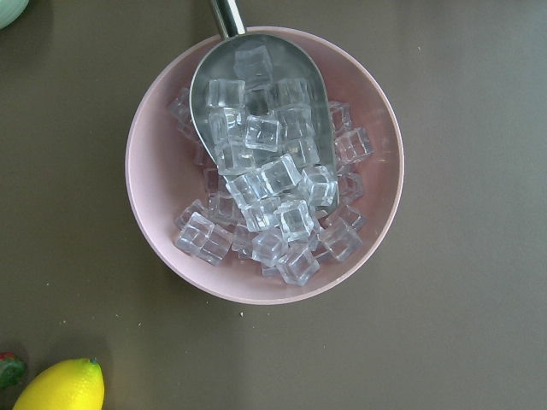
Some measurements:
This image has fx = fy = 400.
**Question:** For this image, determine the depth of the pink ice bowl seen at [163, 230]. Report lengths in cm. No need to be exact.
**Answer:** Approx. 31 cm

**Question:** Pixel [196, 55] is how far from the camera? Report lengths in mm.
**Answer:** Approx. 289 mm

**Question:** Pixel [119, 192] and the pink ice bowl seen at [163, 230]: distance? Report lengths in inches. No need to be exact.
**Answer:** Approx. 4 in

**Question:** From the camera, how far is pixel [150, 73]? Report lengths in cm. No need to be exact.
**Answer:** Approx. 38 cm

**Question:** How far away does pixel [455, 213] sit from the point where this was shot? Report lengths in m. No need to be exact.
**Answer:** Approx. 0.38 m

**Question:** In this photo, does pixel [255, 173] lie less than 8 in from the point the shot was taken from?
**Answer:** No

